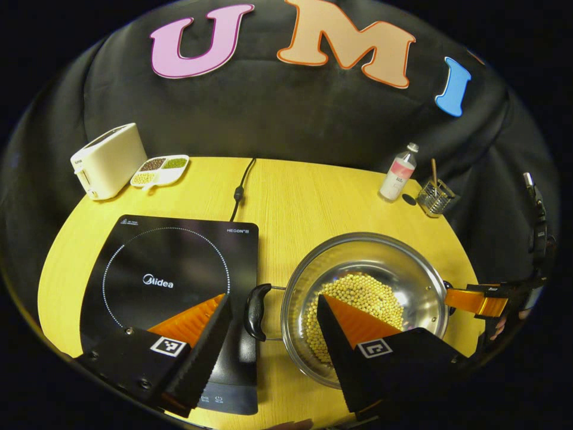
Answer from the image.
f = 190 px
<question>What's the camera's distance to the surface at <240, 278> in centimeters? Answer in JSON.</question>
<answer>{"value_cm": 21.3}</answer>
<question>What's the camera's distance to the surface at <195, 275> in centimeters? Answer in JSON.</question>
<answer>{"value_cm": 20.3}</answer>
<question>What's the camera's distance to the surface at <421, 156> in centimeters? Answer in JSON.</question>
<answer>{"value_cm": 51.3}</answer>
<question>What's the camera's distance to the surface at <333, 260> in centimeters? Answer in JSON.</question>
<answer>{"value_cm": 25.4}</answer>
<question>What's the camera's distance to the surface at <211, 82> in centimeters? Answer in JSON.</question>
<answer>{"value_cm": 32.6}</answer>
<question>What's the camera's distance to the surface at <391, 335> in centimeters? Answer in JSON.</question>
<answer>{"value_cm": 7.0}</answer>
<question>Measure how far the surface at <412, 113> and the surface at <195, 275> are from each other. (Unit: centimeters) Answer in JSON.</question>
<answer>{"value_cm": 66.9}</answer>
